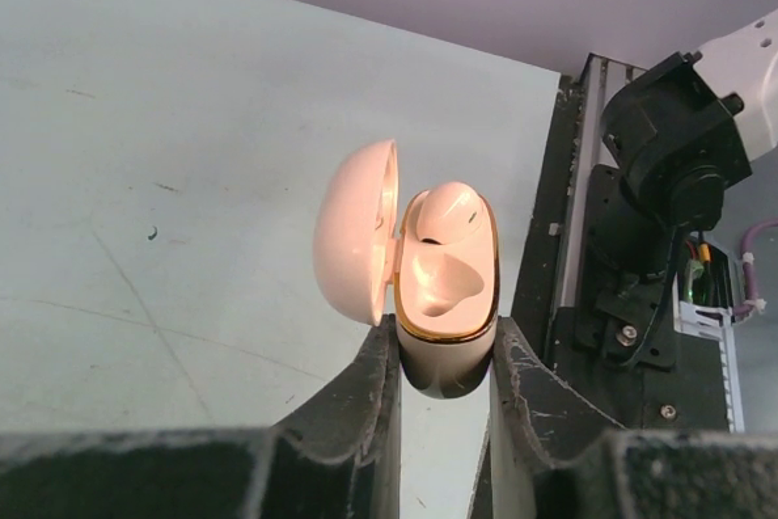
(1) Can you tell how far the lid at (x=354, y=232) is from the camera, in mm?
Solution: 111 mm
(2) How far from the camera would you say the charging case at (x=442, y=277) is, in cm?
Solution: 12.4 cm
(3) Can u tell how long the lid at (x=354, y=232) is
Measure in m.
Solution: 0.037 m
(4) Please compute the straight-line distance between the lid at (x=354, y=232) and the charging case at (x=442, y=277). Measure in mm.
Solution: 23 mm
